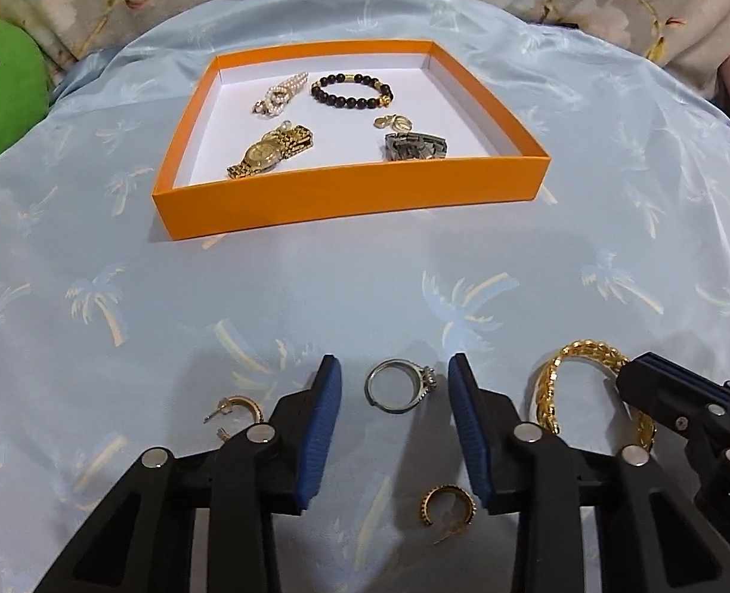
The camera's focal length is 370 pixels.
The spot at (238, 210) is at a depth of 6.5 in.
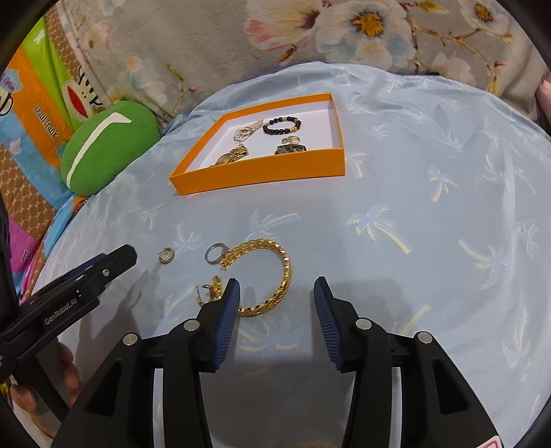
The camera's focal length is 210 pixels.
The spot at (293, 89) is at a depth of 13.8 in.
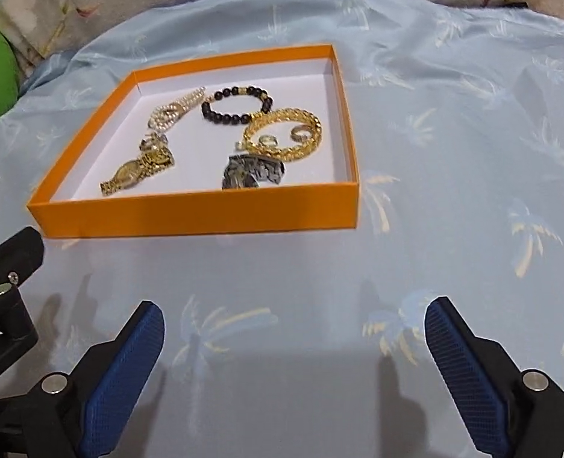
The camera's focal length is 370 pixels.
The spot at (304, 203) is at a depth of 7.4 in.
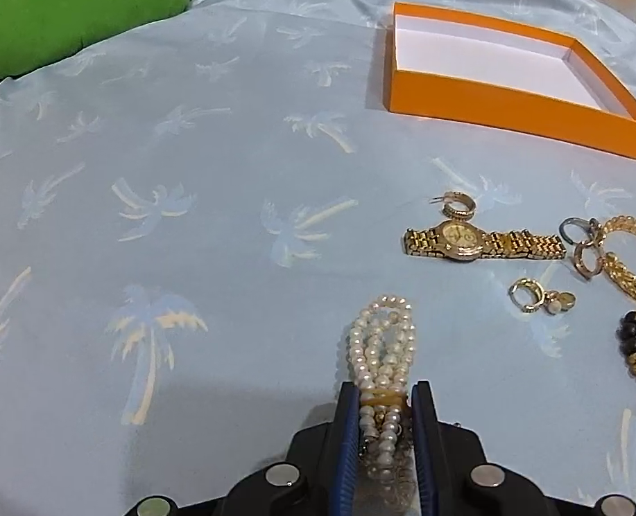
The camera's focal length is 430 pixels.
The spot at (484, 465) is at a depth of 2.9 in.
